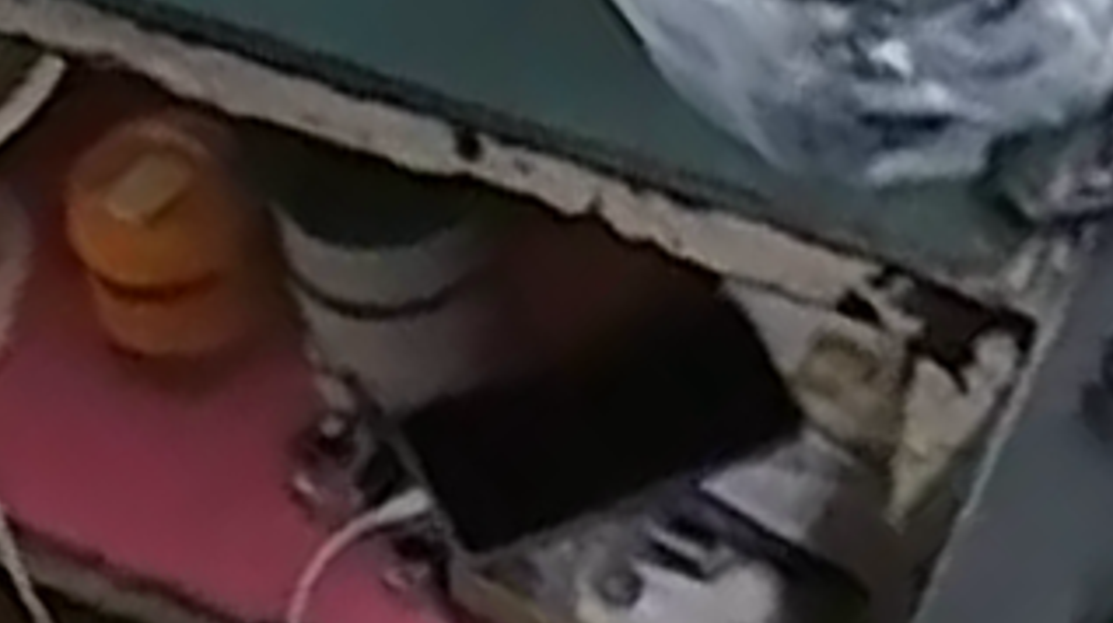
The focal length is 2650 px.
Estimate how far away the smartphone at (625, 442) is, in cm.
111.7
